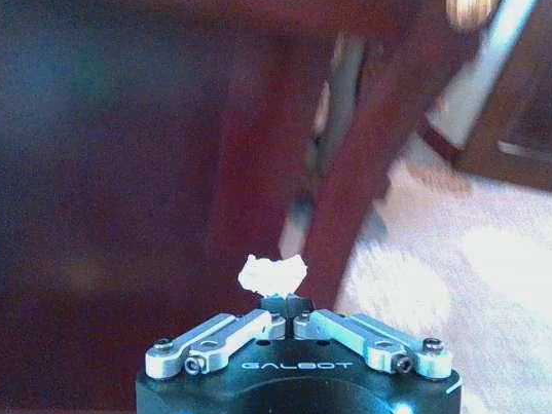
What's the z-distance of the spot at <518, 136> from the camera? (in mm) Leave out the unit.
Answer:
1746
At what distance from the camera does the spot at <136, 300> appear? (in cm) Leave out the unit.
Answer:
68.9
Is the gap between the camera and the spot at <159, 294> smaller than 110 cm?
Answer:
Yes
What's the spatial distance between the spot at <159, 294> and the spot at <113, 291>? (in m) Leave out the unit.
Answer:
0.079
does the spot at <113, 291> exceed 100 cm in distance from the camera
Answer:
No
